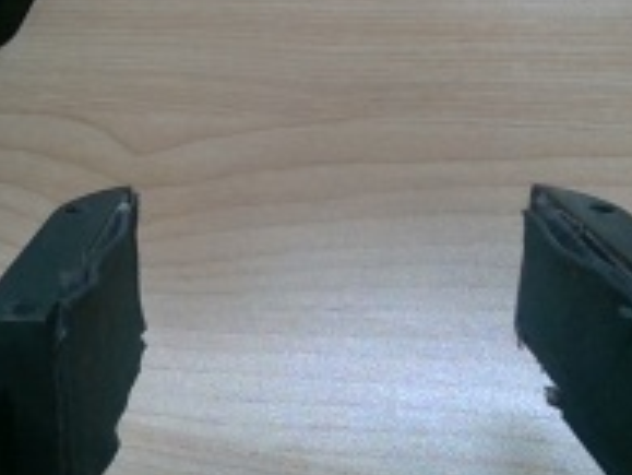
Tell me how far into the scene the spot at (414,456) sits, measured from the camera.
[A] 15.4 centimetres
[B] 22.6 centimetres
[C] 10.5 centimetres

A

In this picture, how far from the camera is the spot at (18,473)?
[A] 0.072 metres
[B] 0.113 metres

A

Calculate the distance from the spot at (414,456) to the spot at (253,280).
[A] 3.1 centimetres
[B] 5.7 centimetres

B

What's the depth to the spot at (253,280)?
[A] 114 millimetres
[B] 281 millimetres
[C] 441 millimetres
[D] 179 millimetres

D

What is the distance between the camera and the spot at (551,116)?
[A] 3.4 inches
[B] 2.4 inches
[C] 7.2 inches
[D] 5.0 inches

C

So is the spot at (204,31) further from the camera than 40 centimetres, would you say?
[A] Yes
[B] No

B

